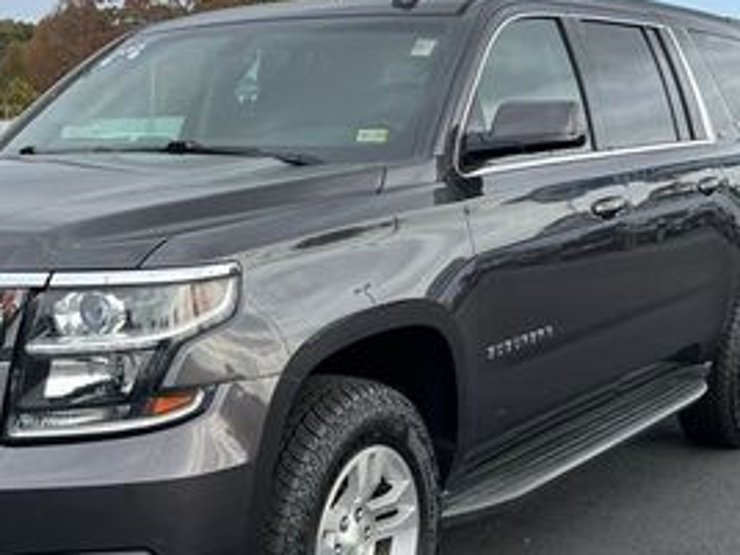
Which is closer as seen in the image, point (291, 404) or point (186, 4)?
point (291, 404)

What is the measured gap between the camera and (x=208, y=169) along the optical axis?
3.63m

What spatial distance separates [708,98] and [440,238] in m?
2.74

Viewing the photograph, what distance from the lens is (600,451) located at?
4.59 metres

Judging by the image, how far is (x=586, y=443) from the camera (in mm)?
4580

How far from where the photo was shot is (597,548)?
4.79 metres

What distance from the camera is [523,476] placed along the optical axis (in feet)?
13.6

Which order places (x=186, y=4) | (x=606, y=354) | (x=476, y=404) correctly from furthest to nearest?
1. (x=186, y=4)
2. (x=606, y=354)
3. (x=476, y=404)

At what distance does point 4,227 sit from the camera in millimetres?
2893

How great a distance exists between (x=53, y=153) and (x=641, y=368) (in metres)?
2.42

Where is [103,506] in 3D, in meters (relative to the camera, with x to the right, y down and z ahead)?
(-0.57, 0.49, 2.69)

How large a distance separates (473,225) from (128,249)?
1329mm

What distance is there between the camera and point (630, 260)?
4900 millimetres

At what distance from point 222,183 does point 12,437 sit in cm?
96

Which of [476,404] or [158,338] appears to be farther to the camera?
[476,404]

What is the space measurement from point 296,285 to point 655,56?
9.81 feet

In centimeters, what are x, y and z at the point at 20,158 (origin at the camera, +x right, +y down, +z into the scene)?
(-117, -40, 423)

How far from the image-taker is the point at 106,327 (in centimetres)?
277

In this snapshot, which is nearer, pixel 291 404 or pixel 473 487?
pixel 291 404

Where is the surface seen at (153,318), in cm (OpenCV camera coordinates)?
(-48, 9, 281)

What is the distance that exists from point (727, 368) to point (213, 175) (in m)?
3.26

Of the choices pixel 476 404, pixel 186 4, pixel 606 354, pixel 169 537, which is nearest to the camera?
pixel 169 537

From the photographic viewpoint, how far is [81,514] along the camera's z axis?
2.68 metres
